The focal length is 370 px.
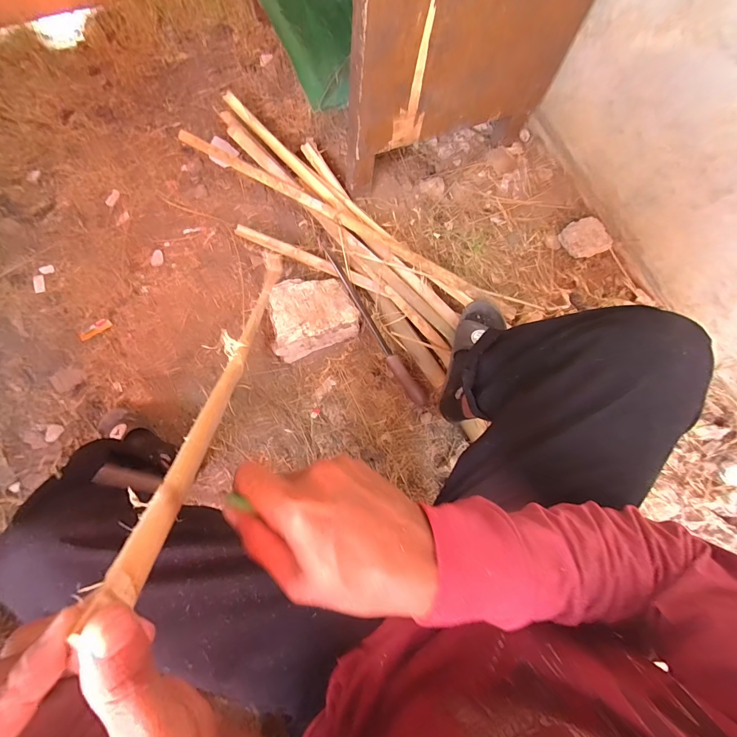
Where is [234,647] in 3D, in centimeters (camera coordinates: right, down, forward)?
(-12.8, 26.4, 35.2)

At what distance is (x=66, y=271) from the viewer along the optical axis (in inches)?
36.30

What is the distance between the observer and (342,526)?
0.637ft

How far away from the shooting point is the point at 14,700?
11.5 cm

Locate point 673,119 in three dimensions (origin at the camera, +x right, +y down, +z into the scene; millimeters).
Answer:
(628, -514, 753)

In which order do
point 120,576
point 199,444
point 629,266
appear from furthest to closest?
point 629,266
point 199,444
point 120,576

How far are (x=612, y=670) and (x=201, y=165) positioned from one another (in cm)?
125.3

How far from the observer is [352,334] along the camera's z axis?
33.24 inches

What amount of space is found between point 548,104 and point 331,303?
830mm

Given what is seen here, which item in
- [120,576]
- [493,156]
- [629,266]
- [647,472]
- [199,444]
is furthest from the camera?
[493,156]

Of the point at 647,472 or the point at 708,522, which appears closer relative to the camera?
the point at 647,472

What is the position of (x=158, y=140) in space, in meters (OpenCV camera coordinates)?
(-0.610, -0.662, 1.029)

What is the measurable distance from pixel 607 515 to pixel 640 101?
95.8 cm

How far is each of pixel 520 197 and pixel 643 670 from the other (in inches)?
41.89

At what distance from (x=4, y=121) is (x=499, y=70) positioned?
4.447 ft

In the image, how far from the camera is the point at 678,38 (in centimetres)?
70.0

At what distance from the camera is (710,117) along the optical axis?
2.288ft

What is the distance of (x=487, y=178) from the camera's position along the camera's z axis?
1.040 metres

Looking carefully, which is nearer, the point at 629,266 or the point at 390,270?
the point at 390,270

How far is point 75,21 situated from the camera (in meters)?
1.160

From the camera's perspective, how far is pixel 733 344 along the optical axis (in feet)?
2.498

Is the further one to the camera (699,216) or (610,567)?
(699,216)

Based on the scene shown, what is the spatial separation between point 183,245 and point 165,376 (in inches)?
14.00
